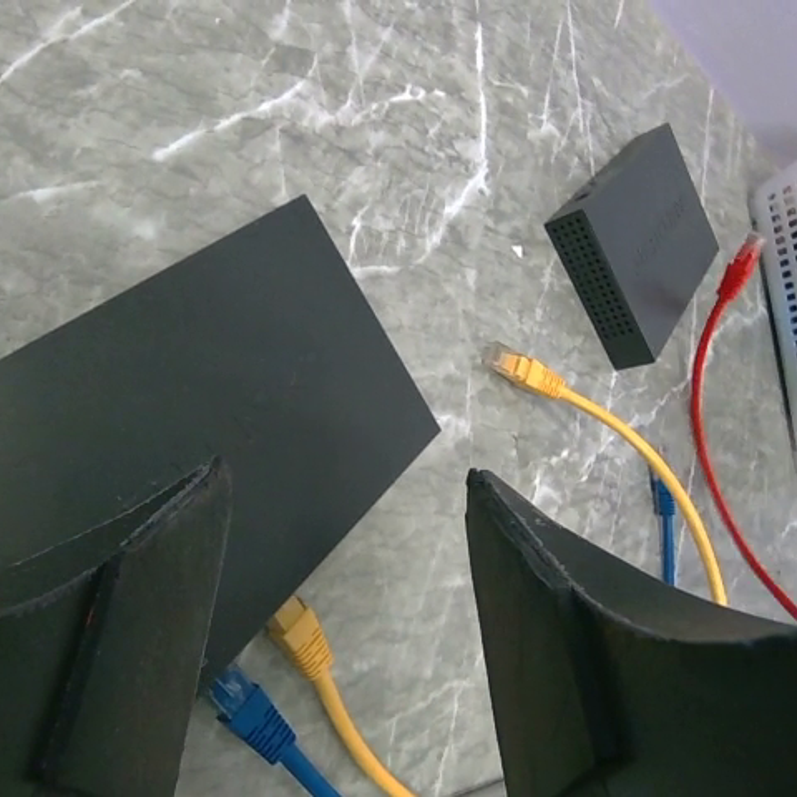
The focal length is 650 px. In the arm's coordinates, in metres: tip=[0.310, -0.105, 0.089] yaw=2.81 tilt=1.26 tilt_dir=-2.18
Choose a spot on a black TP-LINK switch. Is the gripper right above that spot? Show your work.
Black TP-LINK switch: pixel (631, 236)
Where the gripper would land: (237, 498)
Gap right in the image ≈ 0.239 m
Gap up in the image ≈ 0.174 m
Image right, in the arm's axes = (cos(yaw), sin(yaw)) = (cos(2.81), sin(2.81)) = (-0.946, 0.326)
Image up, in the arm's axes = (-sin(yaw), cos(yaw)) = (-0.326, -0.946)
Move = gap right × image right + gap up × image up = 0.239 × (-0.946, 0.326) + 0.174 × (-0.326, -0.946) = (-0.283, -0.087) m
New position = tip + move = (0.310, -0.105) + (-0.283, -0.087) = (0.027, -0.192) m
Distance to move = √((-0.283)² + (-0.087)²) = 0.296 m
Lined up (within 0.02 m)? 0.296 ≥ 0.02, so no
